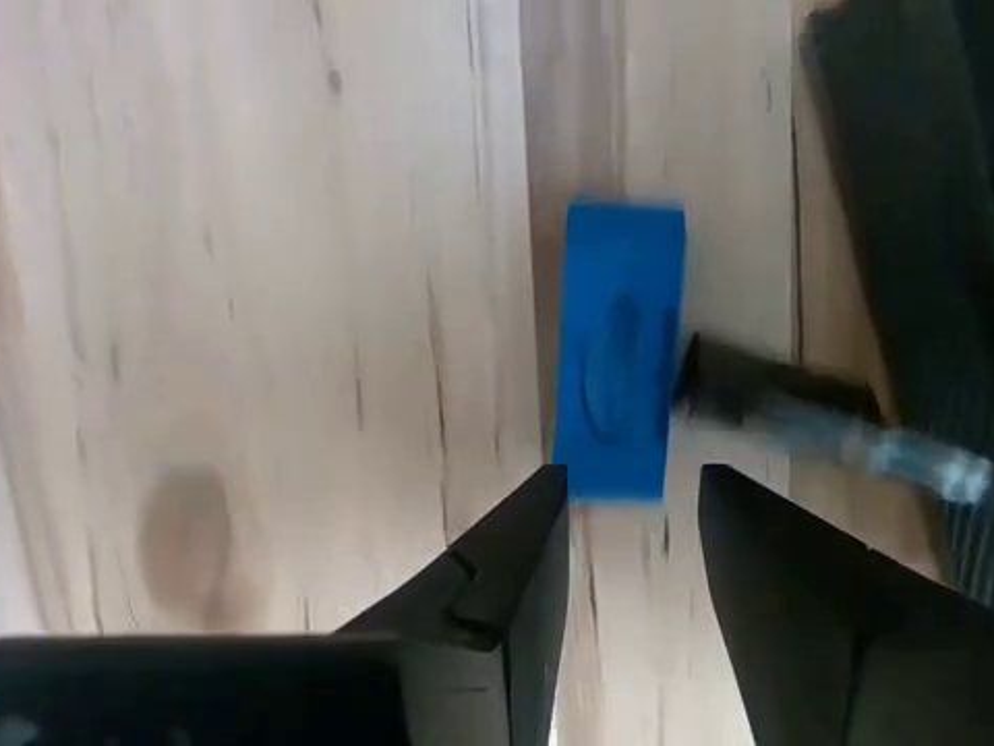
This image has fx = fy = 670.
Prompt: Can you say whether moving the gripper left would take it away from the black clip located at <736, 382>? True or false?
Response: true

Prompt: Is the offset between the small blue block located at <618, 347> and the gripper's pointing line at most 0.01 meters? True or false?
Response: false

